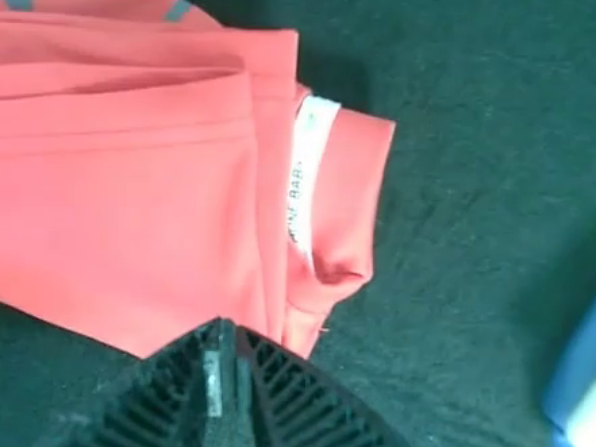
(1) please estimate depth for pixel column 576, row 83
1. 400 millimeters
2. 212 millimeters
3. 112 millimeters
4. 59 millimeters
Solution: 2
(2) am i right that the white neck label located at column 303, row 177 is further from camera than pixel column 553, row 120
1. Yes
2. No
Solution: 2
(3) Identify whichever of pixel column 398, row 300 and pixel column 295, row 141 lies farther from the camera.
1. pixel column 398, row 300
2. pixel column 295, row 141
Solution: 1
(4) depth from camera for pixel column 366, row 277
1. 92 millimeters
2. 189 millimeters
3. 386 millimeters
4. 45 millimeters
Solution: 2
